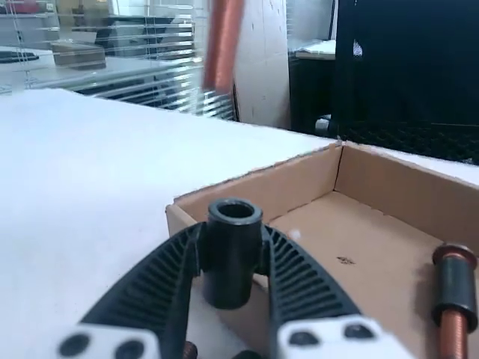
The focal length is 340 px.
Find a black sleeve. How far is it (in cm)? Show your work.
Location: (233, 250)
Edge pixels: (228, 309), (232, 198)
Apparent size = sqrt((232 - 228)^2 + (309 - 198)^2) = 111 px
Actual size ≈ 3.9 cm
Distance = focal length * actual size / apparent size = 340 * 3.9 / 111 = 11.9 cm
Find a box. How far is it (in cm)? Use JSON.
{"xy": [374, 188], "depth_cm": 23.1}
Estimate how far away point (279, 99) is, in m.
1.186
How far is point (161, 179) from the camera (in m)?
0.295
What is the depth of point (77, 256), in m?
0.204
